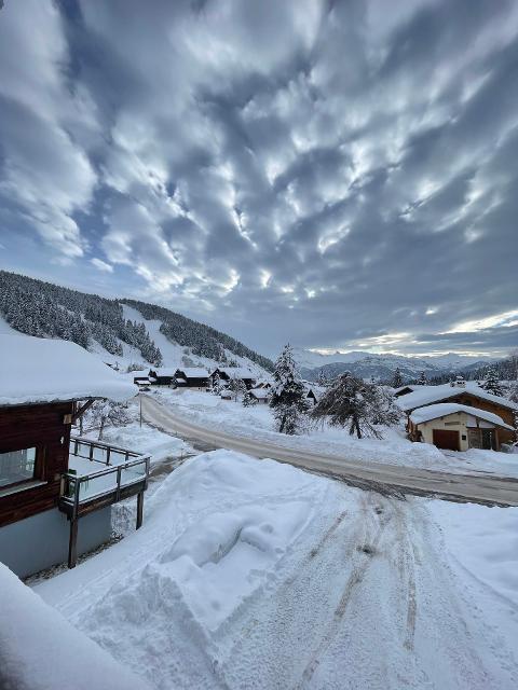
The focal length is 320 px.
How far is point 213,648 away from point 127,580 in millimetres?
2885

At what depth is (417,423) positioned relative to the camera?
32062 millimetres

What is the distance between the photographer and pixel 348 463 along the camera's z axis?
21172 millimetres

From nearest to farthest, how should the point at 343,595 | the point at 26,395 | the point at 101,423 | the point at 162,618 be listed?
1. the point at 162,618
2. the point at 343,595
3. the point at 26,395
4. the point at 101,423

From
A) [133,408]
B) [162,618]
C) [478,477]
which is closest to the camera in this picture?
[162,618]

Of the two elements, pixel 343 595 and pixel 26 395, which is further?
pixel 26 395

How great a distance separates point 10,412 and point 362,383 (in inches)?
1133

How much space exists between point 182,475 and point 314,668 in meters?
12.0

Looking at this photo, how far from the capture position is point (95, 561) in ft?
36.2

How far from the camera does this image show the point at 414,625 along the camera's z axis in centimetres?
693

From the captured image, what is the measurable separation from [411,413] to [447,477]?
61.6ft

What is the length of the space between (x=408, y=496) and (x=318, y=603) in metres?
9.32

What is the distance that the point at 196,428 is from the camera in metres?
36.0

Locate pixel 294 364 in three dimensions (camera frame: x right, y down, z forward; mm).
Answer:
(3978, 2264, 36781)

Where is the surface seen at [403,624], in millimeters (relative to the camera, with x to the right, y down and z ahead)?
(3089, 6004, 6953)

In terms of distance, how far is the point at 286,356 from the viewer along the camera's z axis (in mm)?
37312

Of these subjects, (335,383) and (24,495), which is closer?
(24,495)

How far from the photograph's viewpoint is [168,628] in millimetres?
6422

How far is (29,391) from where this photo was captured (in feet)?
33.2

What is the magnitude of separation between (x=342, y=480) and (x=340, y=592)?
967 centimetres

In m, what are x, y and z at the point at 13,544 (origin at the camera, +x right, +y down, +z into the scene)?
(-8.16, 6.65, 10.77)

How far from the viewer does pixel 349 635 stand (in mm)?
6660
